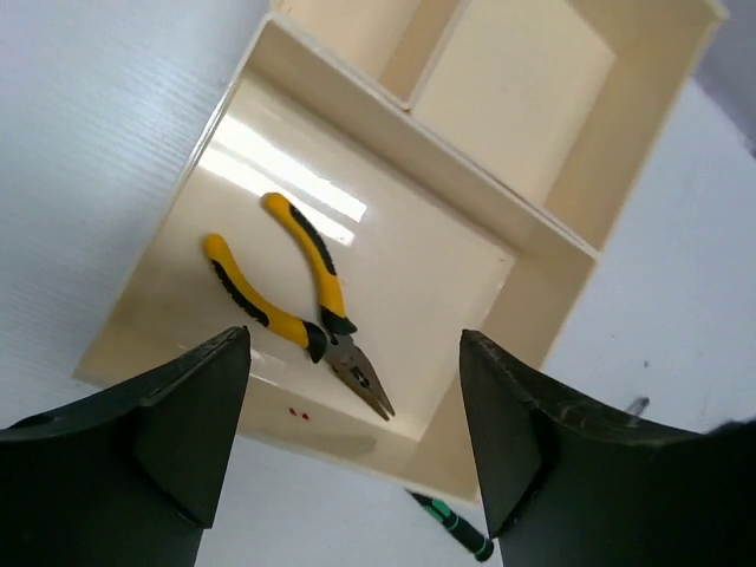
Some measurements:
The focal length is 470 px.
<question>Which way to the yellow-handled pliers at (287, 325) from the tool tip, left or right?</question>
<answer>left</answer>
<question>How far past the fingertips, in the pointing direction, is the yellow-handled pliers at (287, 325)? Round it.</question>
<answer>approx. 7 cm</answer>
